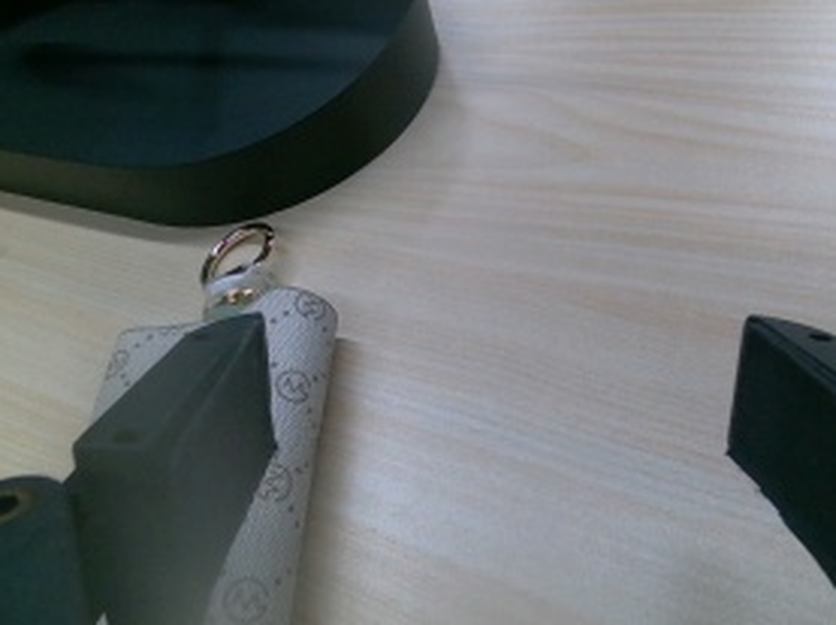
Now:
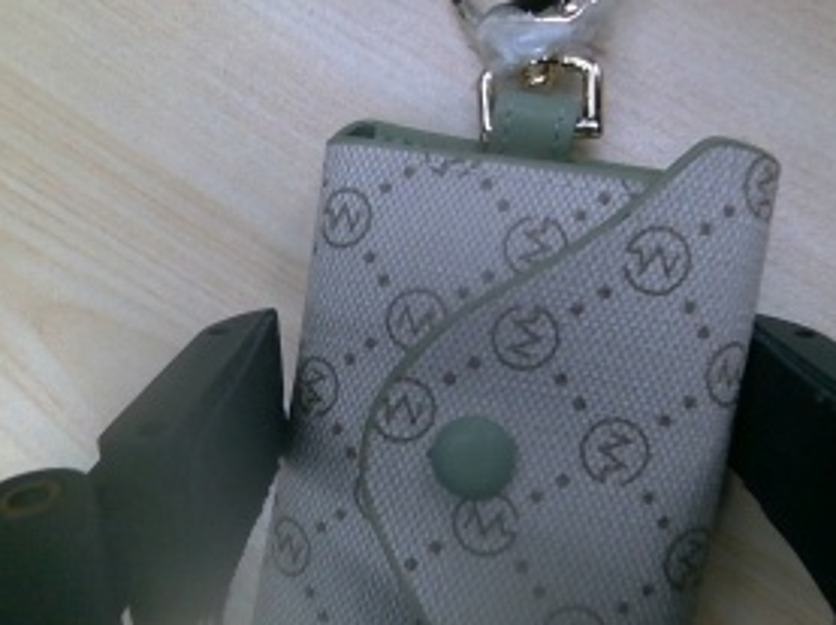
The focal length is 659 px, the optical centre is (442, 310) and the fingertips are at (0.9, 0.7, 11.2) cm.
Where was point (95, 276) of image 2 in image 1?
out of view
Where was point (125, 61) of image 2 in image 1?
[35, 348]
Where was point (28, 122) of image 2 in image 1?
out of view
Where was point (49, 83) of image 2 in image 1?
out of view
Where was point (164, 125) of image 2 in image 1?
[48, 373]
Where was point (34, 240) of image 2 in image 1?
out of view
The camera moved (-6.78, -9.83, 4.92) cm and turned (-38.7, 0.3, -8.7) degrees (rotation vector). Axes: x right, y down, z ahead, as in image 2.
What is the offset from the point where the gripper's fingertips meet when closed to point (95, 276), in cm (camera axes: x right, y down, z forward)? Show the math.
Match in image 1: out of view, so can't triangulate
Depth: about 12.3 cm
Right of the camera = (x - centre x) * depth / focal length = (95 - 442) * 12.3 / 659 = -6.5 cm
Down from the camera = (y - centre y) * depth / focal length = (276 - 310) * 12.3 / 659 = -0.6 cm
Offset = (right, down, depth) - fingertips = (-6.5, -0.6, 12.3) - (0.9, 0.7, 11.2) = (-7.4, -1.3, 1.1) cm
Would closing now pinch that exact spot? no
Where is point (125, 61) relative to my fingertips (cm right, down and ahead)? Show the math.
Match in image 1: (35, 348)
Lens distortion: small
Without the rotation = (35, 348) rotated by (38.7, -0.3, 8.7) degrees = (-41, -249)
Shift in y = -249 - 61 = -310 px
Pixels from centre = -249 - 310 = -559 px
Depth = (focal length * move down - pixels from centre * move ahead) / shift = (659 * (-9.83) - (-559) * 4.92) / (-310) = (-6477.97 - (-2750.28)) / (-310) = -3727.69 / (-310) = 12.0 cm
Right of the camera = (x - centre x) * depth / focal length = (125 - 442) * 12.0 / 659 = -5.8 cm
Down from the camera = (y - centre y) * depth / focal length = (61 - 310) * 12.0 / 659 = -4.5 cm
Offset = (right, down, depth) - fingertips = (-5.8, -4.5, 12.0) - (0.9, 0.7, 11.2) = (-6.7, -5.2, 0.8) cm
Would closing now pinch that exact spot? no
